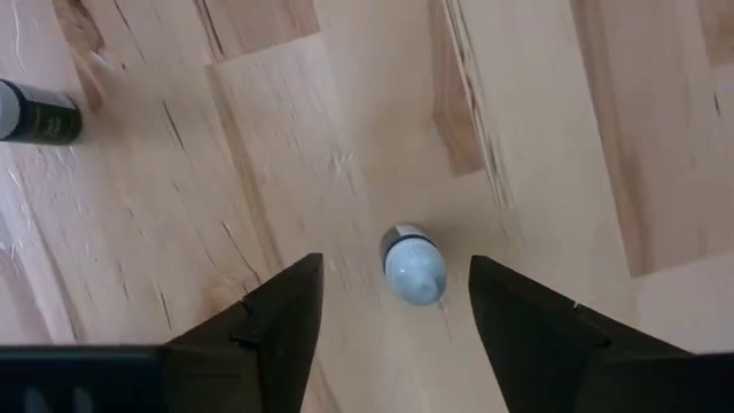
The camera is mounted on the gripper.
Starting from the centre of the picture, which direction leads away from the dark bottle at (34,115), right or left?
Answer: right
If this picture were rotated 90 degrees clockwise, which of the small food coloring bottle at (413,264) or the dark bottle at (34,115) would be further left?
Answer: the small food coloring bottle
If the dark bottle at (34,115) gets towed away from the middle of the image, which side goes last, left or right?
Answer: right
